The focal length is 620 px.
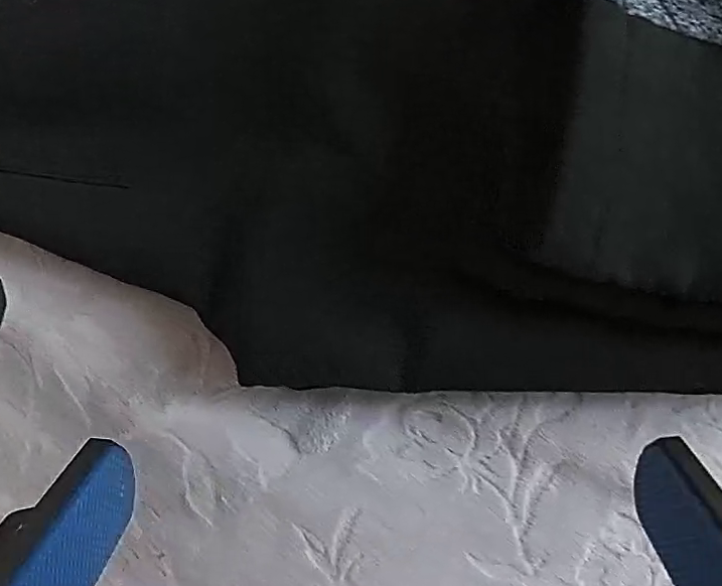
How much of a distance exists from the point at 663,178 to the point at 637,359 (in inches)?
2.29

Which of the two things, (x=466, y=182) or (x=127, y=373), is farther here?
(x=127, y=373)

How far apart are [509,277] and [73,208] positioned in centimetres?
18.9

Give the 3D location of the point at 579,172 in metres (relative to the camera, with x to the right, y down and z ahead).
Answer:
(0.059, -0.032, 0.158)

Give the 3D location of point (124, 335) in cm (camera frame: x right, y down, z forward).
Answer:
(-10.1, 1.9, 25.1)

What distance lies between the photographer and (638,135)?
164 mm

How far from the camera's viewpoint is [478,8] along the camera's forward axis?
0.20m

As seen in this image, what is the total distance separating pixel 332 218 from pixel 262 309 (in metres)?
0.04

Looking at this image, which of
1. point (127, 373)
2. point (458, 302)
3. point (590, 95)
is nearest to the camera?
point (590, 95)

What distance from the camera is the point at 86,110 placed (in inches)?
9.99

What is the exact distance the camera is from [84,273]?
261mm

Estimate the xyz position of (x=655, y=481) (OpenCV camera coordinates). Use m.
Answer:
(0.054, 0.036, 0.103)

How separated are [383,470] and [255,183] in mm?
115

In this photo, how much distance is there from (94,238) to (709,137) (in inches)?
9.38

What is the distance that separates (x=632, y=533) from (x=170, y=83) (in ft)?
0.82

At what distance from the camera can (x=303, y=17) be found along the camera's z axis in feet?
0.73

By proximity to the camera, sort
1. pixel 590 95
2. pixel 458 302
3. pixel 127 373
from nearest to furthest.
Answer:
pixel 590 95
pixel 458 302
pixel 127 373

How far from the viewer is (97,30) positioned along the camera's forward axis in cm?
25.3

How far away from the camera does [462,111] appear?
20.1 centimetres

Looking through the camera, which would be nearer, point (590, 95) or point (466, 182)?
point (590, 95)

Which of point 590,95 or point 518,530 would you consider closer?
point 590,95

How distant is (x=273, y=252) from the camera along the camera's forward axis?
21.7 cm

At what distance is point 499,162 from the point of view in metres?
0.19
